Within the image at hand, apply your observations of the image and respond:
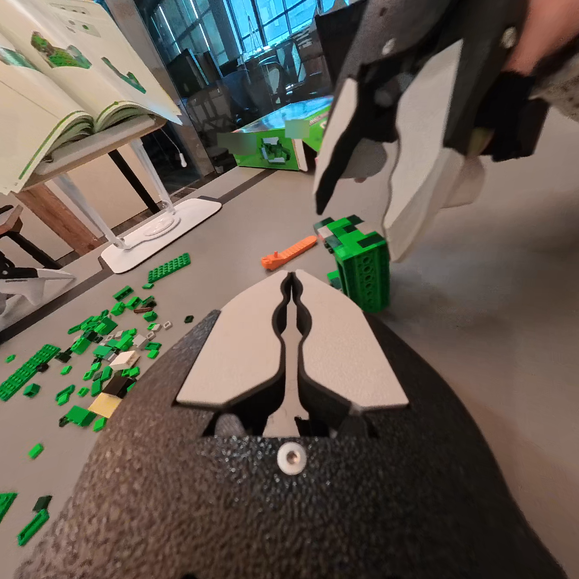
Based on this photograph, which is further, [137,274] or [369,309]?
[137,274]

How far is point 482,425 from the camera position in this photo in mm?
128

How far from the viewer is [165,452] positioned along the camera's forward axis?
5.4cm

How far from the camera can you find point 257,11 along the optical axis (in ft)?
12.778

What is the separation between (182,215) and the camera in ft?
1.649

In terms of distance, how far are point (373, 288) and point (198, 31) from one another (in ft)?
19.732

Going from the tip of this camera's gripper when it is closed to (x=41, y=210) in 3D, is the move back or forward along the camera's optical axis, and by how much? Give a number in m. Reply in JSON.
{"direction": "forward", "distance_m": 1.669}

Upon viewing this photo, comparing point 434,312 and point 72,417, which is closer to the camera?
point 434,312

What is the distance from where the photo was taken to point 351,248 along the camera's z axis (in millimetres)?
161

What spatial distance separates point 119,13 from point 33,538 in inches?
173.18

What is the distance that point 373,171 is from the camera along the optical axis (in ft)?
0.687

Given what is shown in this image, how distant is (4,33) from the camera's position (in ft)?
0.956

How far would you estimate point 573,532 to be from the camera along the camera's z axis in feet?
0.316

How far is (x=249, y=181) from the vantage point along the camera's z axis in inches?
21.35

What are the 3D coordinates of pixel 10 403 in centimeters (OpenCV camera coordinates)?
(-29.2, 11.8, 25.4)

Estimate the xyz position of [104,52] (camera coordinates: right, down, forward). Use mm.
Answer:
(-290, -371, 380)

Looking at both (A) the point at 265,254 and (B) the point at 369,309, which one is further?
(A) the point at 265,254

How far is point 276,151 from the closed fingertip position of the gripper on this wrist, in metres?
0.453

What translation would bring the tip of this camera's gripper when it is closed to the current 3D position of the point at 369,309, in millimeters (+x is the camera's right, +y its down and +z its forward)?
(61, 24, 44)

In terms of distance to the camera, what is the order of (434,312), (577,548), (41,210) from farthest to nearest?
(41,210) > (434,312) > (577,548)

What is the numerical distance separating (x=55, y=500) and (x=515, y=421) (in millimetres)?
292

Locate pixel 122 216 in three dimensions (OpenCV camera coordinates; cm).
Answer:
(-226.1, -98.5, 328.4)

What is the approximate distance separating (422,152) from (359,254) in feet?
0.203

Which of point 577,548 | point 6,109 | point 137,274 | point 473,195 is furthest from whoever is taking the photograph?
point 137,274

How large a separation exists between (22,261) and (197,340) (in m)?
4.043

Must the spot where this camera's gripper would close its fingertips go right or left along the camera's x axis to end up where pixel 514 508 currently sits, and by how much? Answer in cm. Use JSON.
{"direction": "right", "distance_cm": 4.2}

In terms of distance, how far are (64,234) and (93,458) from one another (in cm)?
262.2
